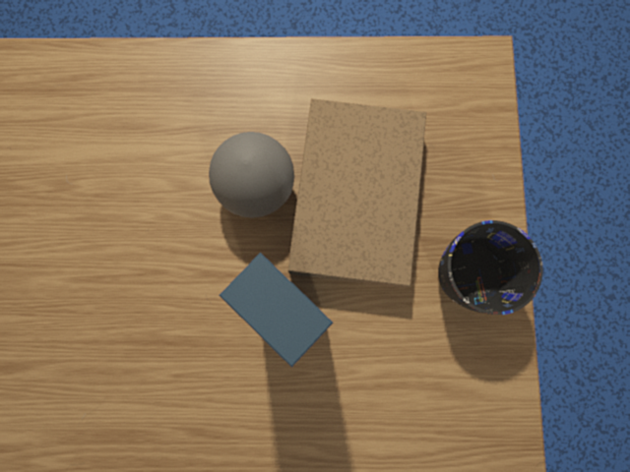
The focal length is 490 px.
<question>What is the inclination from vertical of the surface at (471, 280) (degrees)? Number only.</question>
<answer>90</answer>
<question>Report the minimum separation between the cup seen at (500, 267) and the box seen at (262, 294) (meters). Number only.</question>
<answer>0.091</answer>
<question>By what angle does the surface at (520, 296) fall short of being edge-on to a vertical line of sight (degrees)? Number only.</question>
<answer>4</answer>
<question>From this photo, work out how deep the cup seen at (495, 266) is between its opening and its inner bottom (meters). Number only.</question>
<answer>0.054</answer>
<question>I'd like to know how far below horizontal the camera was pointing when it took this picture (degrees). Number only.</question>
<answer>81</answer>
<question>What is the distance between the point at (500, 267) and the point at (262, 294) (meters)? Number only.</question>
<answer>0.241</answer>
